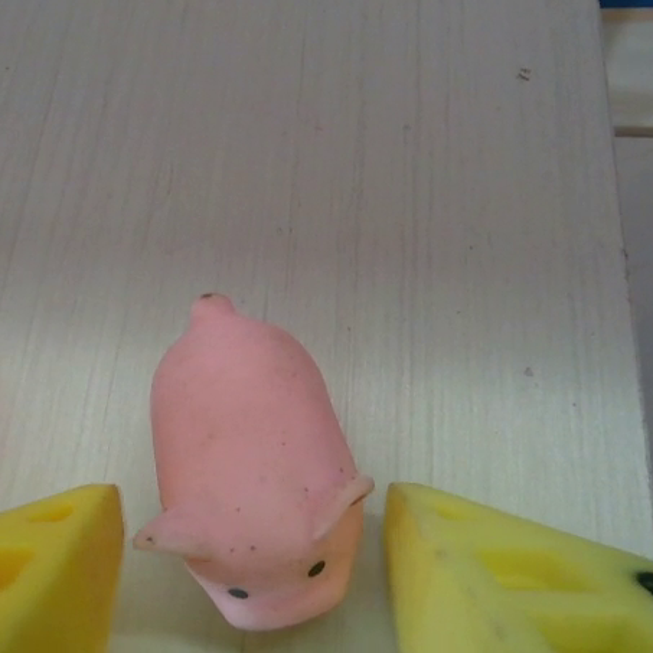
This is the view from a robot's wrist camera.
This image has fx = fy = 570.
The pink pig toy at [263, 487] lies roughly 2cm from the fingertips.
